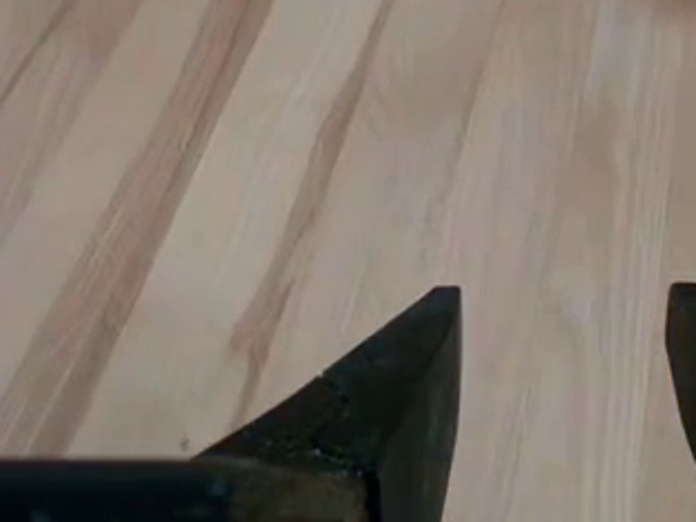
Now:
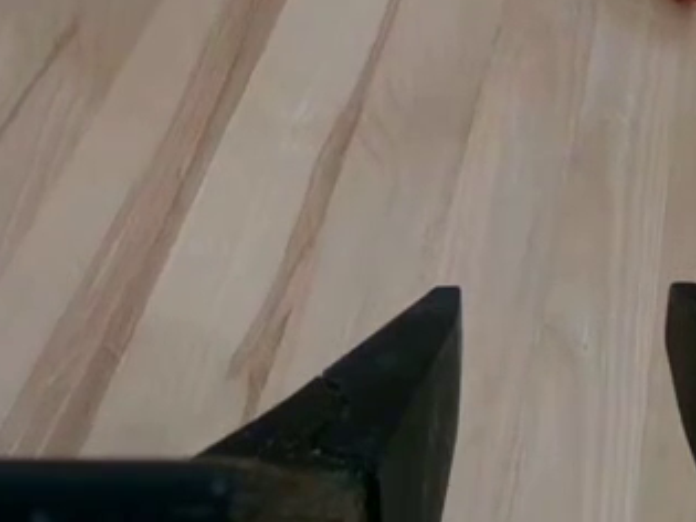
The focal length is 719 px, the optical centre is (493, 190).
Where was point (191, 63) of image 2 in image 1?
[191, 35]
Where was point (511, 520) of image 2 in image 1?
[512, 496]
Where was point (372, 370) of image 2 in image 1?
on the gripper
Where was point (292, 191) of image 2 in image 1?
[293, 165]
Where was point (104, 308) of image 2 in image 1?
[104, 281]
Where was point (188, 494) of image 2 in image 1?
on the gripper
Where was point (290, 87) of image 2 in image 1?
[291, 61]
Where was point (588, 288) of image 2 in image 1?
[591, 266]
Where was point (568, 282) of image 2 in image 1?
[571, 259]
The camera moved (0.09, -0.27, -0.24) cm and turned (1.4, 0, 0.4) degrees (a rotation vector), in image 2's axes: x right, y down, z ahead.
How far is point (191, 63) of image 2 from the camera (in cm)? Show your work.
Match in image 1: (191, 35)
Lens distortion: small
Corrected for the turn = (191, 35) rotated by (-1.4, 0, -0.4) degrees = (191, 55)
Disparity in y = 55 - 63 = -8 px, too small to triangulate
Estimated depth: about 28.6 cm
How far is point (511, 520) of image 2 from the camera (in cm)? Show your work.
Match in image 1: (512, 496)
Lens distortion: small
Corrected for the turn = (512, 496) rotated by (-1.4, 0, -0.4) degrees = (514, 517)
Disparity in x = 514 - 511 = 3 px, too small to triangulate
Estimated depth: about 24.3 cm
